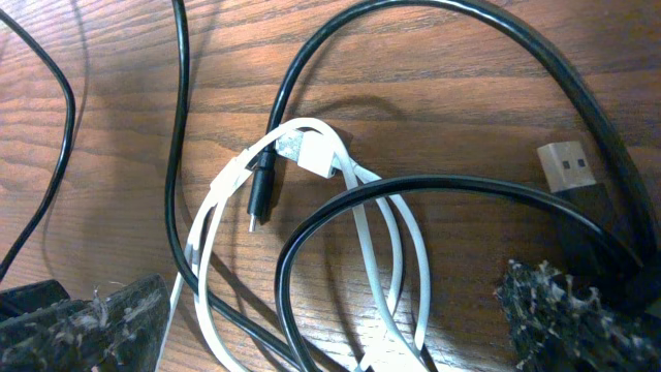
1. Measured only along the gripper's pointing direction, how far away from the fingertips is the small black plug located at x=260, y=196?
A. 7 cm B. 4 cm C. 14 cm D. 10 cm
B. 4 cm
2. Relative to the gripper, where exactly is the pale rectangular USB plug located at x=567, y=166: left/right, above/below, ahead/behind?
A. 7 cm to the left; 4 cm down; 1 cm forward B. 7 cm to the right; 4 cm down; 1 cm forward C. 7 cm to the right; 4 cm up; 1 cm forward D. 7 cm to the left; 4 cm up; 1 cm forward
C. 7 cm to the right; 4 cm up; 1 cm forward
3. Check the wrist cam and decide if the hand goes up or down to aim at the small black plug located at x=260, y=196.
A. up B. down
A. up
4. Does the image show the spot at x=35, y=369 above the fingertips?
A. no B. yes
A. no
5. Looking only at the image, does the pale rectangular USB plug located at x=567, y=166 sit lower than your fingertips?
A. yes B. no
B. no
